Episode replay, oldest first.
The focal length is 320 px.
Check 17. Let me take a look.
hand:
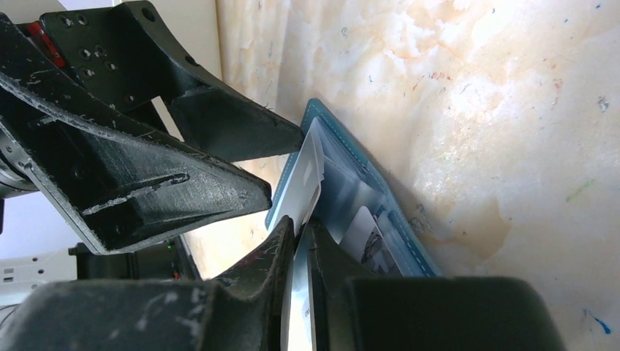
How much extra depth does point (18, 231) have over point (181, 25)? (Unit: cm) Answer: 38.1
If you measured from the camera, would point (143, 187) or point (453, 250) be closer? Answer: point (453, 250)
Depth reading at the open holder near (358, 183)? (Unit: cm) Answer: 14.4
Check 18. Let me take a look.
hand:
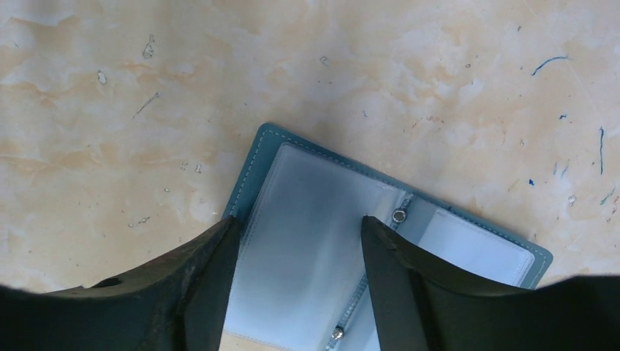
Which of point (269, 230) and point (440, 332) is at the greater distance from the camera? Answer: point (269, 230)
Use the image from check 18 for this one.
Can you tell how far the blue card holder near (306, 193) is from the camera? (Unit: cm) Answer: 15.6
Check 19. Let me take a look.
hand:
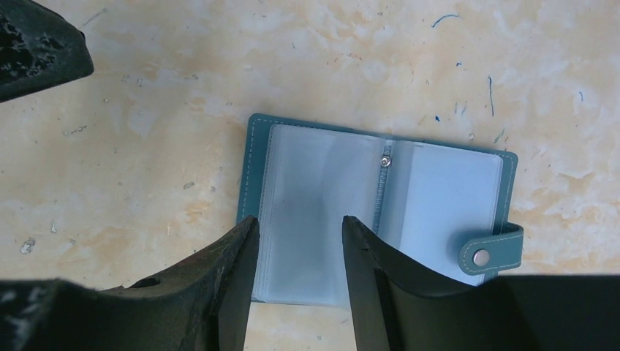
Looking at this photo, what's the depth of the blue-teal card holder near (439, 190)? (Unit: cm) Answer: 17.6
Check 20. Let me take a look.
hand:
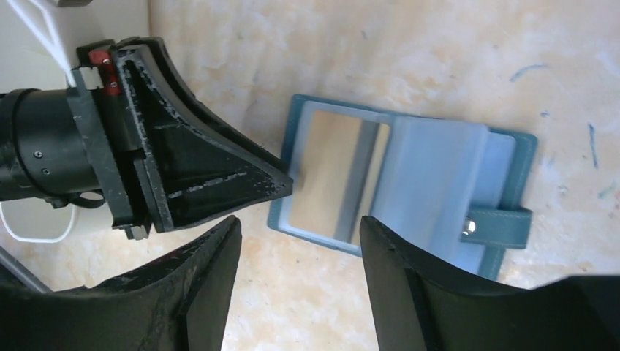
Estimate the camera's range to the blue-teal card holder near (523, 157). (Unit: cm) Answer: 18.6
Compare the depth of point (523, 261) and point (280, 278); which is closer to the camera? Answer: point (523, 261)
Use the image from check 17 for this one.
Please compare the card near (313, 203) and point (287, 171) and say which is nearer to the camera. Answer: card near (313, 203)
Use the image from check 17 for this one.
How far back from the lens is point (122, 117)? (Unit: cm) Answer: 12.4
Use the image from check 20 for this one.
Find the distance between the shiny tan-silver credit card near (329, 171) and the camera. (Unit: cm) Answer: 21.7
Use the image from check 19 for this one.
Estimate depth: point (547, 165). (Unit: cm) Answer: 20.6
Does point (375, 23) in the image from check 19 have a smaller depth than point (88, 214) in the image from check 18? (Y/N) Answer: N
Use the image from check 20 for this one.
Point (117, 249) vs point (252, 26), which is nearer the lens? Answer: point (252, 26)
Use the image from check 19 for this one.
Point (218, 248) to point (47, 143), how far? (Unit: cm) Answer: 12.6
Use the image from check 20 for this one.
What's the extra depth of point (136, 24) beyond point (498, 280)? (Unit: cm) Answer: 9.2
